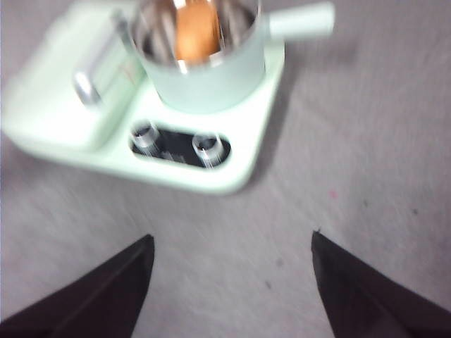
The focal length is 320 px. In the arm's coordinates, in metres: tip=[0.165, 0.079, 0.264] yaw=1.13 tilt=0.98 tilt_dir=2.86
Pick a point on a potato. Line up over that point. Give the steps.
Potato: at (195, 29)
Spot straight below the gripper: (287, 330)
Error right in the picture ≈ -0.063 m
Error up in the picture ≈ 0.288 m
Picture right, in the arm's axes = (cos(yaw), sin(yaw)) = (cos(1.13), sin(1.13)) = (0.427, 0.904)
Picture up, in the arm's axes = (-sin(yaw), cos(yaw)) = (-0.904, 0.427)
Move = error right × picture right + error up × picture up = -0.063 × (0.427, 0.904) + 0.288 × (-0.904, 0.427) = (-0.287, 0.066) m
New position = tip + move = (0.165, 0.079) + (-0.287, 0.066) = (-0.122, 0.145) m
Length of the move = √((-0.287)² + 0.066²) = 0.294 m
Already lined up (within 0.02 m)? 0.294 ≥ 0.02, so no
